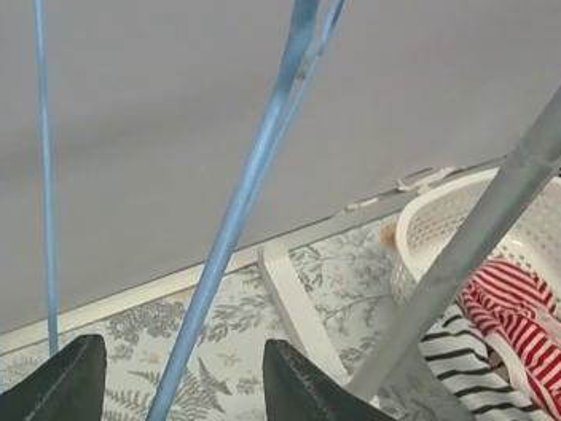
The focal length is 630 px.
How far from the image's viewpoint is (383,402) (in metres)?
0.60

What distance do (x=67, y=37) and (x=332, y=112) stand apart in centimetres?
28.2

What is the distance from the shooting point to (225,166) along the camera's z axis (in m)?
0.57

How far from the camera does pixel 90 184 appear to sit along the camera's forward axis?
0.49 meters

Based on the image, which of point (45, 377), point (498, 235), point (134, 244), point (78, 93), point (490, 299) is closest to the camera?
point (45, 377)

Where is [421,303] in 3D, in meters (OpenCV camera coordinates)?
(0.089, 0.060, 0.413)

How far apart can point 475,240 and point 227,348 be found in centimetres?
31.5

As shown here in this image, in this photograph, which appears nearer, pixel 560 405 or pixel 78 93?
pixel 78 93

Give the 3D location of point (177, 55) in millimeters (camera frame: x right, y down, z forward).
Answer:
(-72, -107, 441)

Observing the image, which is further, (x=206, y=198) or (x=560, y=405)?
(x=206, y=198)

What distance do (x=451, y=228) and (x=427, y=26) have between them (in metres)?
0.25

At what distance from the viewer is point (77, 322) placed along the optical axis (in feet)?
1.93

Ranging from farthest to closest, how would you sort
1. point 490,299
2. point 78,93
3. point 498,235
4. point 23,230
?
1. point 490,299
2. point 23,230
3. point 78,93
4. point 498,235

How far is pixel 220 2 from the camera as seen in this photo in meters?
0.43

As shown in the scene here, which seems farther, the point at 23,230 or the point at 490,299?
the point at 490,299

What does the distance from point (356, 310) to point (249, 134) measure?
22.7 cm

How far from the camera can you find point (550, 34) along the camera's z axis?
70.0 cm

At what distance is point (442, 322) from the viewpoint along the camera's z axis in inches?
21.52

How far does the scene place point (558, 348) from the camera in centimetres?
57.6

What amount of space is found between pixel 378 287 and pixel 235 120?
0.27 metres

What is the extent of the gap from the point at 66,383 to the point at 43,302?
512 mm

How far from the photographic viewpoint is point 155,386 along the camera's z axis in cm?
56.2

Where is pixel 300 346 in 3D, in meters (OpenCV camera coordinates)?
(0.019, 0.133, 0.610)
